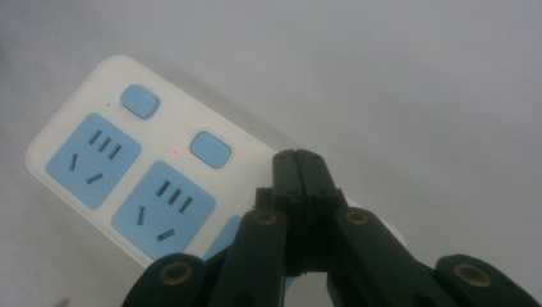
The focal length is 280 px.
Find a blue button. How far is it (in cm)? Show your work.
Location: (139, 101)
Opposite edges: (132, 110), (148, 91)
Apparent size = sqrt((148 - 132)**2 + (110 - 91)**2) = 25 px
True size ~ 1.2 cm
Distance from the camera = focal length * true size / apparent size = 280 * 1.2 / 25 = 13.4 cm
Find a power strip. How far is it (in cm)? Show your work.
Location: (156, 169)
Opposite edges: (102, 231), (197, 102)
Apparent size = sqrt((197 - 102)**2 + (231 - 102)**2) = 160 px
True size ~ 6.9 cm
Distance from the camera = focal length * true size / apparent size = 280 * 6.9 / 160 = 12.1 cm
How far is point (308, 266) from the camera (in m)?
0.081
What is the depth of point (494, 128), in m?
0.147
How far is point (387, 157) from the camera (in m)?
0.147
